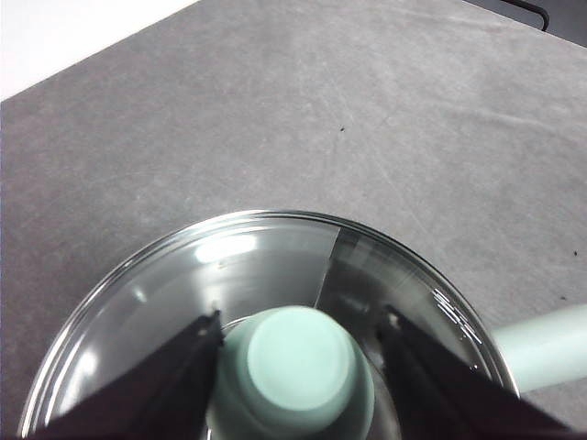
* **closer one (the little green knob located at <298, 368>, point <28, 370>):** The little green knob located at <298, 368>
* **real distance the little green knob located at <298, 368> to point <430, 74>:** 486 mm
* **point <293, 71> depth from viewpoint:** 488 mm
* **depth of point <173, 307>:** 165 mm
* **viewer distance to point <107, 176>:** 371 mm
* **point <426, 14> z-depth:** 600 mm
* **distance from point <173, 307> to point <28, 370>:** 175 mm
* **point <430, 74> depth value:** 510 mm
